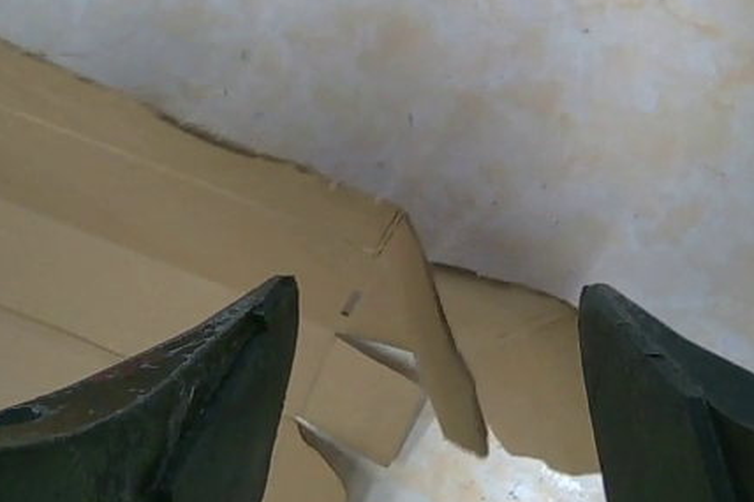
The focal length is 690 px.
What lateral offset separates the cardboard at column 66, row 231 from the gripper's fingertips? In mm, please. 208 left
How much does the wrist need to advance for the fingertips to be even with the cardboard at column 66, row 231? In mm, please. 153
